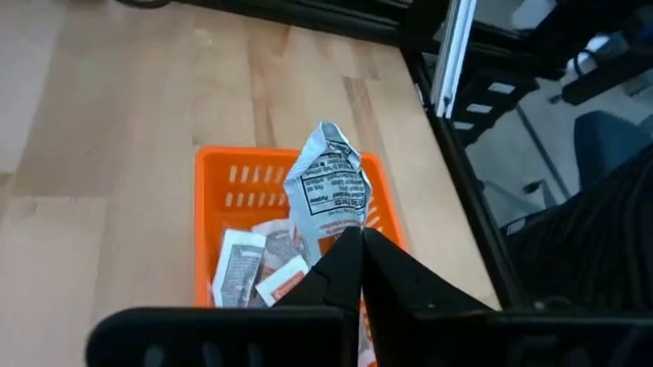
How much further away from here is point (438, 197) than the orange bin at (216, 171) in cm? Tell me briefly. 11.4 cm, approximately.
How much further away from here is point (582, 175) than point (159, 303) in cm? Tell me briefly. 94.4 cm, approximately.
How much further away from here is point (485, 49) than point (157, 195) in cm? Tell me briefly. 22.5 cm, approximately.
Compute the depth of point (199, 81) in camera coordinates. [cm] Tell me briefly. I'd say 27.0 cm.
